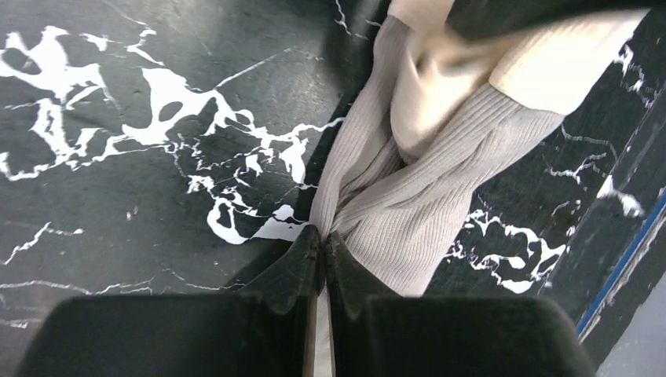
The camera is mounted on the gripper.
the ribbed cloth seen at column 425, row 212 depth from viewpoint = 5.5in.
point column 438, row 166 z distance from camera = 4.6in.
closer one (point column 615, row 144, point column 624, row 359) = Point column 615, row 144.
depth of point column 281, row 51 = 4.9in.
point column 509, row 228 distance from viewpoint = 7.7in.
